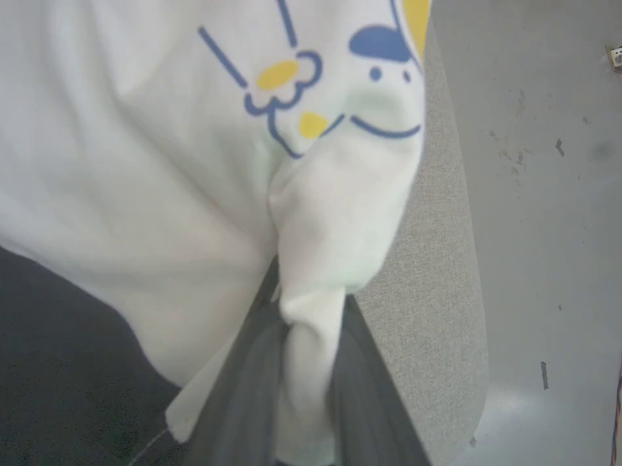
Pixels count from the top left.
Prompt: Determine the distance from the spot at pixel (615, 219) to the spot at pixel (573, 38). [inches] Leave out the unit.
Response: 28.0

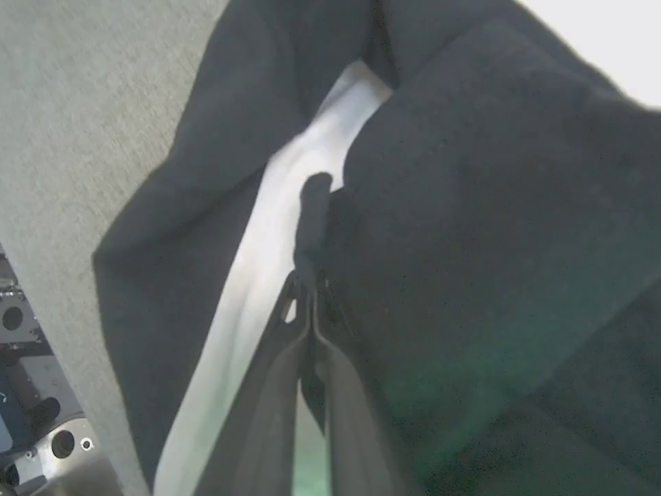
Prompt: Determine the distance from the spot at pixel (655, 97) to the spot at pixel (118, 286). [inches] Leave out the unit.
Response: 7.6

